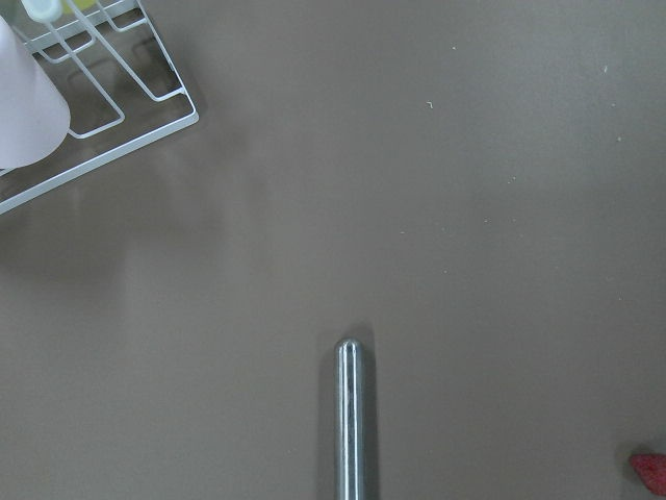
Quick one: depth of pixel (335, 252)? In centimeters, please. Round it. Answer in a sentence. From the lens, pixel (335, 252) is about 41 cm away.
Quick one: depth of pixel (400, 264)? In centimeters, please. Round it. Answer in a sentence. From the lens, pixel (400, 264) is about 41 cm away.
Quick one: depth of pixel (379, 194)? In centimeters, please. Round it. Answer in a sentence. From the lens, pixel (379, 194) is about 43 cm away.
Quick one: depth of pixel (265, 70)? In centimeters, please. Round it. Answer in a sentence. From the lens, pixel (265, 70) is about 44 cm away.
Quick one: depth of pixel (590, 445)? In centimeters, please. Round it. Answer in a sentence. From the lens, pixel (590, 445) is about 39 cm away.
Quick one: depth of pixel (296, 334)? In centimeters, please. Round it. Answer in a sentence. From the lens, pixel (296, 334) is about 40 cm away.
